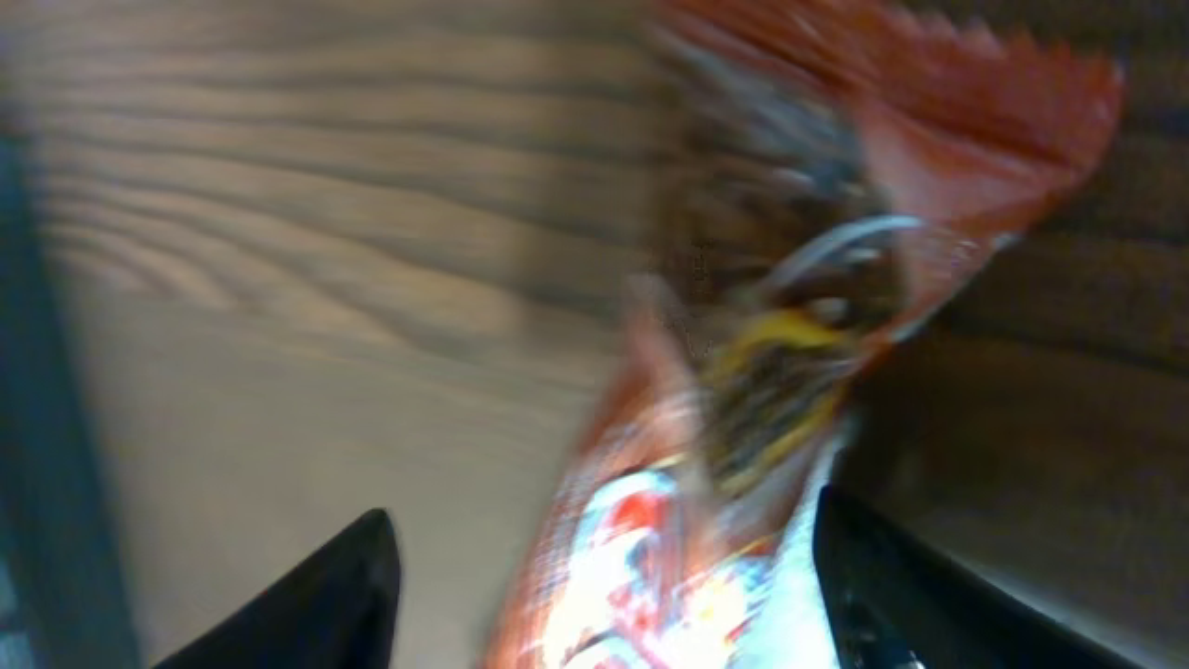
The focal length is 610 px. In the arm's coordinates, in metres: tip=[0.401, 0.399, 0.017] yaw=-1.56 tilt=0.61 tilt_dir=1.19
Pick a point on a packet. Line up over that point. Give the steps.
Packet: pixel (885, 136)
Where the gripper would land: (609, 535)
Error right in the image: about 0.035 m
Error up in the image: about 0.063 m
Image right, in the arm's axes = (cos(yaw), sin(yaw)) = (cos(-1.56), sin(-1.56)) = (0.011, -1.000)
Image up, in the arm's axes = (-sin(yaw), cos(yaw)) = (1.000, 0.011)
Move = error right * image right + error up * image up = 0.035 * (0.011, -1.000) + 0.063 * (1.000, 0.011) = (0.063, -0.034) m
Target = tip + move = (0.401, 0.399) + (0.063, -0.034) = (0.464, 0.365) m
Distance to move = sqrt(0.063^2 + (-0.034)^2) = 0.072 m
Lined up before the move (within 0.02 m)? 0.072 >= 0.02, so no
